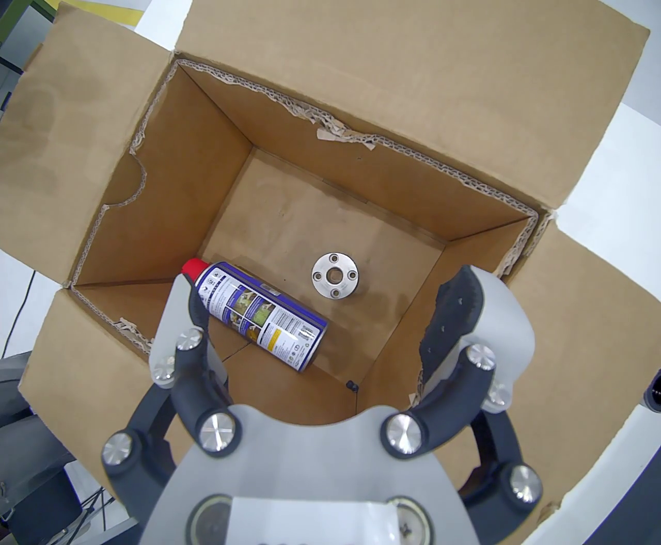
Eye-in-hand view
For the can, is its width over 9 cm? (yes/no)
Answer:
No
Would the round metal flange @ (333, 271) go between two walls 2.5 cm apart? (yes/no)
Answer:
No
Give the depth of the box relative to the camera. (in centimeters) A rough figure will do.
Answer:
15
Can you tell how far the can is from the camera, in centimeters? A rough figure will do.
Answer:
27
